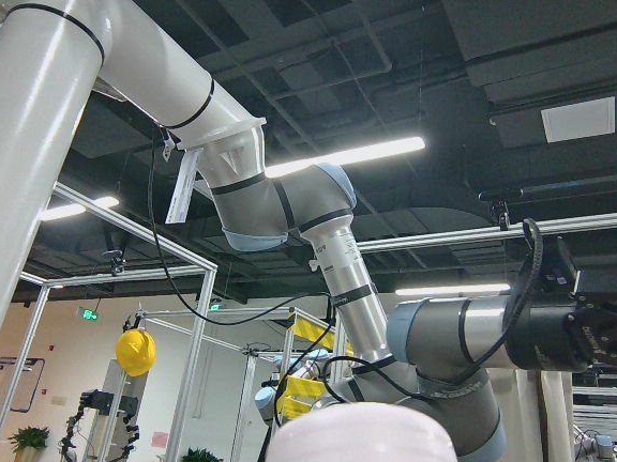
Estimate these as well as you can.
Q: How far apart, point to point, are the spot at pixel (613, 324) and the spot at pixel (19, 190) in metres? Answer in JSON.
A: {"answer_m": 0.627}
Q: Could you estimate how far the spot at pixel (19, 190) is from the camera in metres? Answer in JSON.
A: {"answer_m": 0.556}
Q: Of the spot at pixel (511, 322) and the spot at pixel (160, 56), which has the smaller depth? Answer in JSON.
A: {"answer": "spot at pixel (511, 322)"}
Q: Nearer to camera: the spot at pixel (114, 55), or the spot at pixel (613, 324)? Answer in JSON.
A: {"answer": "spot at pixel (613, 324)"}
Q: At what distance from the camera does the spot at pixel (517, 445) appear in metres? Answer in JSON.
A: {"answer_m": 1.692}
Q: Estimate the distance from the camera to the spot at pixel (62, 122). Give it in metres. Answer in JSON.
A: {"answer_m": 0.611}
